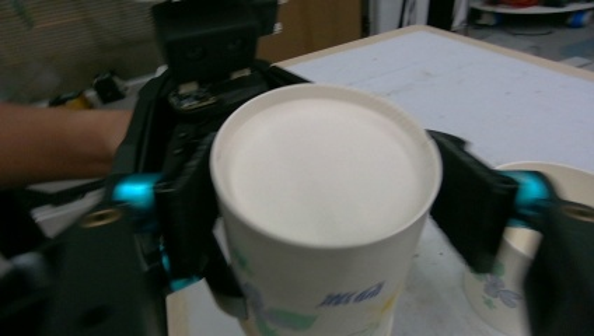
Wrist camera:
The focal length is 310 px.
Operator: Tell me the distance from the viewpoint to pixel (261, 154). No need to be exact. Answer in a sentence.
Robot: Looking through the camera, pixel (261, 154) is about 74 millimeters away.
Operator: Need depth of the cup @ (325, 184) from the camera. No need to be exact. Answer in a sentence.
Robot: In this image, the depth of the cup @ (325, 184) is roughly 69 millimeters.
Operator: How much farther into the scene does pixel (549, 80) lie than pixel (485, 308)? No need to be exact. Answer in a sentence.
Robot: In this image, pixel (549, 80) is behind pixel (485, 308) by roughly 211 millimeters.
Operator: Which is nearer to us in this shot, pixel (559, 130) or pixel (184, 178)? Answer in a sentence.
Robot: Measured from the camera, the closer of pixel (559, 130) and pixel (184, 178) is pixel (184, 178).
Operator: What's the distance to pixel (156, 98) from the camera position? No need to be exact. Answer in a sentence.
Robot: The estimated depth of pixel (156, 98) from the camera is 141 millimeters.
Operator: Depth estimate for pixel (266, 88), please. No need to be exact. Answer in a sentence.
Robot: Relative to the camera, pixel (266, 88) sits at a depth of 158 millimeters.
